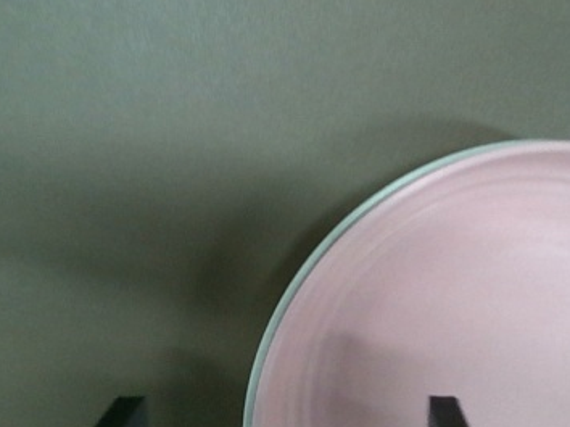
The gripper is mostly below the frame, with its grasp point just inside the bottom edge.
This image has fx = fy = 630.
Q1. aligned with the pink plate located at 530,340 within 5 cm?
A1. no

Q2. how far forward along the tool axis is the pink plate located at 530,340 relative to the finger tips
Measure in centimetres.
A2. 7.0 cm

